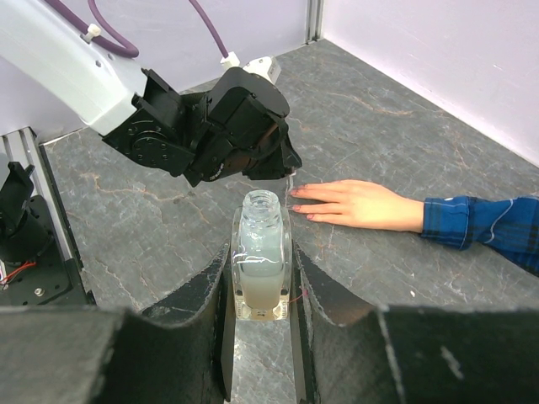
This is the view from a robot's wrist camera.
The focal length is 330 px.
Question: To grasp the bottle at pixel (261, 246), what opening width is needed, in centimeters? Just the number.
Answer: 2.1

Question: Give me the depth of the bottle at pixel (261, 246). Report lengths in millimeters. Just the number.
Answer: 112

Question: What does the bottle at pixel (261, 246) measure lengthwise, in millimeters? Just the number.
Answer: 50

